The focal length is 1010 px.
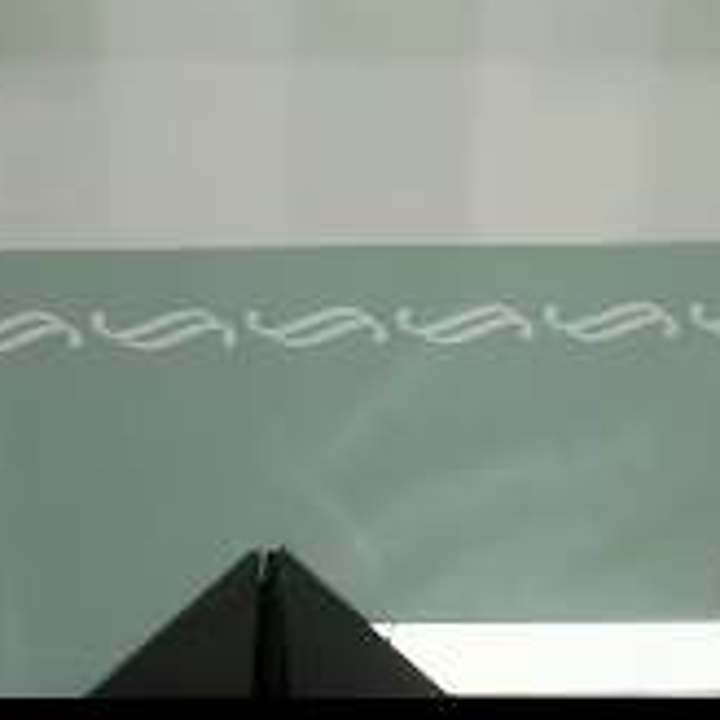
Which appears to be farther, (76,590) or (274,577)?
(76,590)

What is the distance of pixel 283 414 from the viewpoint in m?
0.254

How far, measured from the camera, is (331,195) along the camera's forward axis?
0.778 feet

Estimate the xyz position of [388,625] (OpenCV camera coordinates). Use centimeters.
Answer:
(0.8, 7.4, 28.0)

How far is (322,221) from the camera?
0.239 m

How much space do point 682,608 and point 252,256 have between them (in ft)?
0.526

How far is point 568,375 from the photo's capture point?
26.3cm

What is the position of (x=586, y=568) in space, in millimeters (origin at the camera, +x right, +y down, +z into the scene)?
(62, 58, 285)

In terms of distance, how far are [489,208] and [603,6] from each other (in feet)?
0.163

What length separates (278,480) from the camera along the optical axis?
0.261 meters

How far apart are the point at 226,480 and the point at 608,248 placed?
0.111 meters

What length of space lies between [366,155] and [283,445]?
76 mm

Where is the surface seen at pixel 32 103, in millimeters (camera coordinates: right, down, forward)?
(-72, -57, 218)

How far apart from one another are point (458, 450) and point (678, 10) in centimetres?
11.5

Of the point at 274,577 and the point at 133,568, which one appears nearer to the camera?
the point at 274,577

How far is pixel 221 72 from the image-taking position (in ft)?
0.732

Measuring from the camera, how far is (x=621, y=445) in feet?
0.896

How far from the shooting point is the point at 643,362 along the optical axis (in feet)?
0.870

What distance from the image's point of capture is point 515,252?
25.0 centimetres

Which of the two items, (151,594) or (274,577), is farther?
(151,594)

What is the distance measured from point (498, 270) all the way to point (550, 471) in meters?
0.058
